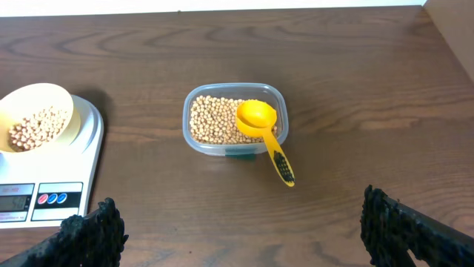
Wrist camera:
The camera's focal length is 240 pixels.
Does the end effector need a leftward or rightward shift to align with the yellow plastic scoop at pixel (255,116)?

I'm going with right.

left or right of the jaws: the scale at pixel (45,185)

Confirmed: left.

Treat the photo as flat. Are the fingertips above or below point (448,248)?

In the photo, the fingertips are above point (448,248).

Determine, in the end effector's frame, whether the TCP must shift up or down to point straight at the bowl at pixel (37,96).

In the gripper's frame, pointing straight at the bowl at pixel (37,96) requires the gripper to move down.

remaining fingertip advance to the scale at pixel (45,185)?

About 22.2 cm, forward only.

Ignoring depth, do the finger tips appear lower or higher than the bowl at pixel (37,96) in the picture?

In the picture, the finger tips appear lower than the bowl at pixel (37,96).

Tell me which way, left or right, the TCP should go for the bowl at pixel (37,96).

That's left.

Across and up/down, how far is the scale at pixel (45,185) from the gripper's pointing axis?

To line the gripper up with the scale at pixel (45,185) in its own frame, it should move 28.9 cm left and 15.2 cm down.

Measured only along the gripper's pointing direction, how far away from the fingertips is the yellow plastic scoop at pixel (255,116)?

28.1 cm ahead.

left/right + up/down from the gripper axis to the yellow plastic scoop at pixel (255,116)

It's 3.1 cm right and 6.2 cm down in the gripper's frame.

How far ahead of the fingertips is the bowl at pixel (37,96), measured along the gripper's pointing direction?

Something like 29.5 cm.

